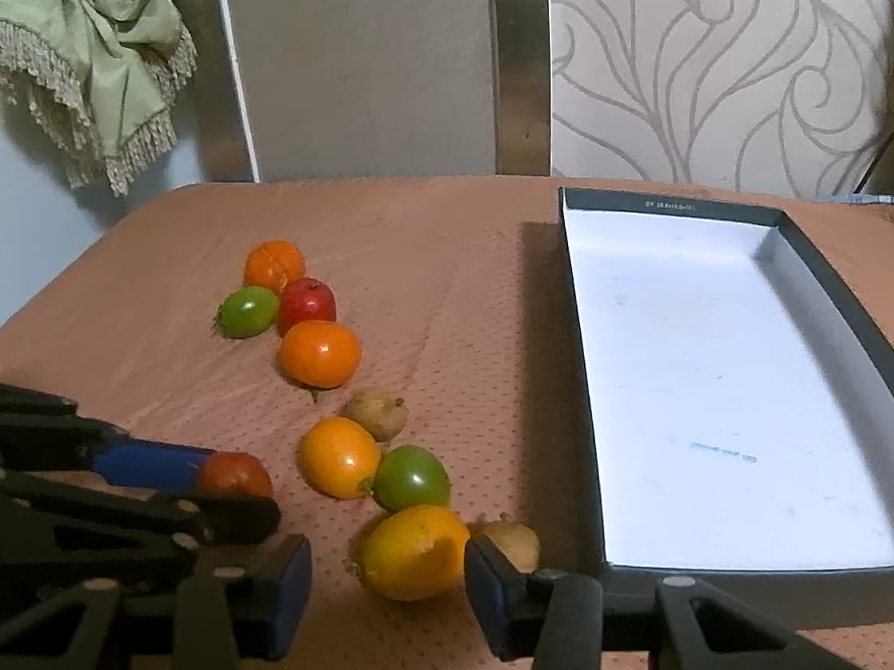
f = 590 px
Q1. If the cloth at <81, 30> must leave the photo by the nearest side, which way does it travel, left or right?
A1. left

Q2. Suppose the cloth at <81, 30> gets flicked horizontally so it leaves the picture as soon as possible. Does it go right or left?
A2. left

